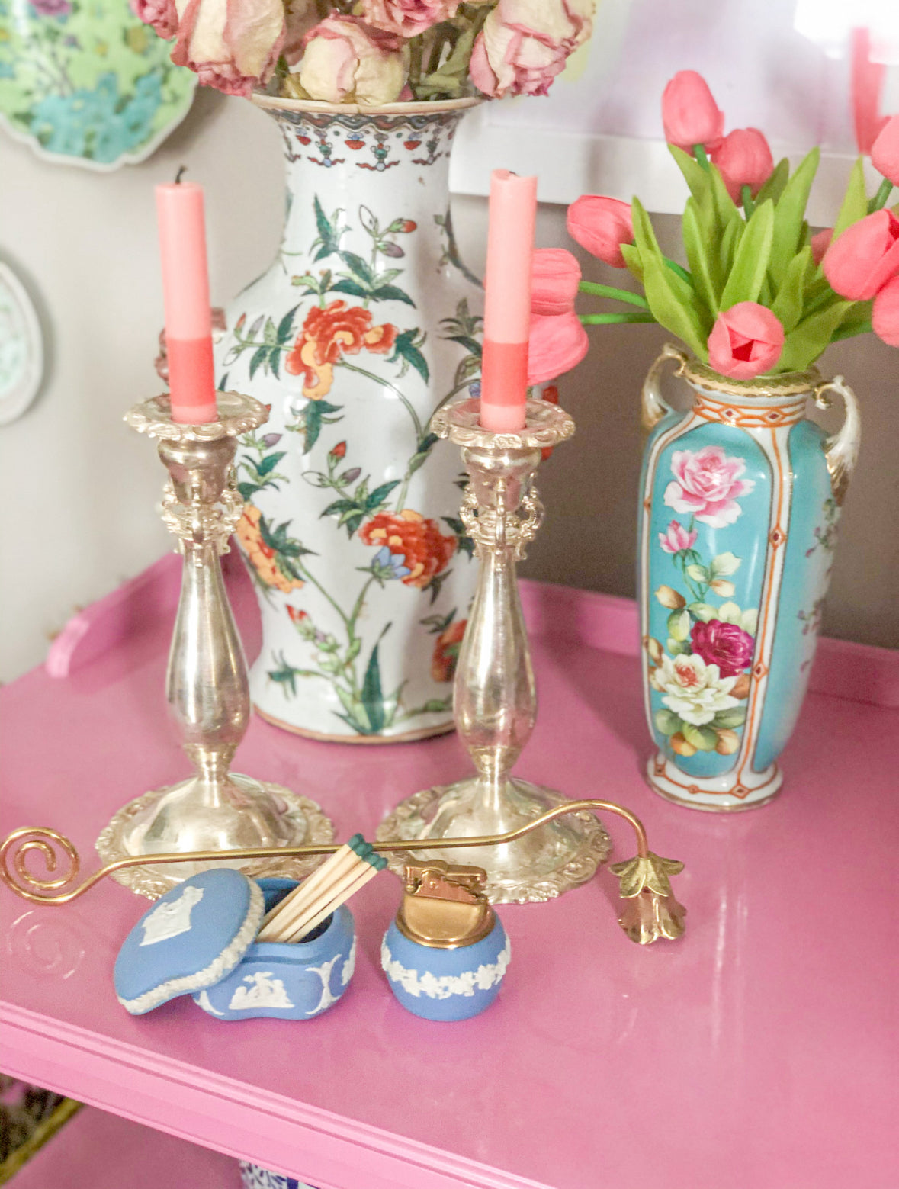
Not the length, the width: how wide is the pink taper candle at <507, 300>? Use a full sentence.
A gripper closing on the pink taper candle at <507, 300> needs an opening of about 1.9 cm.
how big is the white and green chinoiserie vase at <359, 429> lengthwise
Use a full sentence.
The estimate for the length of the white and green chinoiserie vase at <359, 429> is 32.7 cm.
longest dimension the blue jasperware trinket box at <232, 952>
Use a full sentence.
The length of the blue jasperware trinket box at <232, 952> is about 10.2 cm.
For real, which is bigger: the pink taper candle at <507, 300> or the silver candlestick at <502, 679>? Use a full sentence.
For the pink taper candle at <507, 300> versus the silver candlestick at <502, 679>, the larger object is the silver candlestick.
